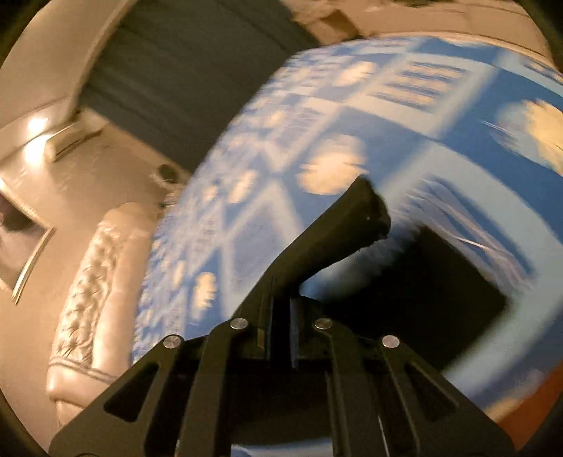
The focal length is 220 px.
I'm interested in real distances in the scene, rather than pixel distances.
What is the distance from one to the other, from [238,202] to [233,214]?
3.8cm

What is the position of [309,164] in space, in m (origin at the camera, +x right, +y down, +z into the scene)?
(0.049, -0.115, 0.382)

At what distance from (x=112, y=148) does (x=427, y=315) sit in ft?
11.95

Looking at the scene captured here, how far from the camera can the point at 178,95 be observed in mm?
2192

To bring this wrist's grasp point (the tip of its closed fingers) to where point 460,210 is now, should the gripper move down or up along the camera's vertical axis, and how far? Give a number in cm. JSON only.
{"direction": "up", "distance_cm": 5.3}

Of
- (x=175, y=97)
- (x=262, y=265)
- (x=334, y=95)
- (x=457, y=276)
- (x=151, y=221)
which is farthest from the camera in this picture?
(x=175, y=97)

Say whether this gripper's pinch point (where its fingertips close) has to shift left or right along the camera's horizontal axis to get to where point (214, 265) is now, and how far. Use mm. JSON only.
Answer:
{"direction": "left", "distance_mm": 168}

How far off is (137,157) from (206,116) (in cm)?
124.4

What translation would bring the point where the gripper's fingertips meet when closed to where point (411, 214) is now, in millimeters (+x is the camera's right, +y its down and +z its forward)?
(132, -50, 66)

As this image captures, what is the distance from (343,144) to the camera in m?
0.33

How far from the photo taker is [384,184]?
0.776 feet

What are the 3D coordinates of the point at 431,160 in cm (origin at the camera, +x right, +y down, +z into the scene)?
(16.9, -7.5, 19.3)

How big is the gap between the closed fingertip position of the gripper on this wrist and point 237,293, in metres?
0.27

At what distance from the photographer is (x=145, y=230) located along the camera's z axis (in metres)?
1.65

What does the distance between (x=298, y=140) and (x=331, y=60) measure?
42.2 centimetres

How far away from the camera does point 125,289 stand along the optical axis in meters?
1.20

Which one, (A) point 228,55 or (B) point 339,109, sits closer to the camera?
(B) point 339,109

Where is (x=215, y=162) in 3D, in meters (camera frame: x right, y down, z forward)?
(-0.358, -0.353, 1.095)

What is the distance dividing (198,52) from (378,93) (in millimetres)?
2755

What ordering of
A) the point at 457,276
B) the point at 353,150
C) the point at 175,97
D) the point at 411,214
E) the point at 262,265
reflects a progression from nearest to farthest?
the point at 457,276 → the point at 411,214 → the point at 353,150 → the point at 262,265 → the point at 175,97

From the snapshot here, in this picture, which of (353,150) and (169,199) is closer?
(353,150)

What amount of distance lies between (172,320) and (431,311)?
27.36 inches

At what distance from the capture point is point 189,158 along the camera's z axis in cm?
278.3

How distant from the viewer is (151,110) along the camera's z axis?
2226 millimetres

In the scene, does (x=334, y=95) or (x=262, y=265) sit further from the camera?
(x=334, y=95)

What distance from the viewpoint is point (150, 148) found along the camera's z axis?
2.57 m

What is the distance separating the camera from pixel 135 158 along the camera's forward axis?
254.1 centimetres
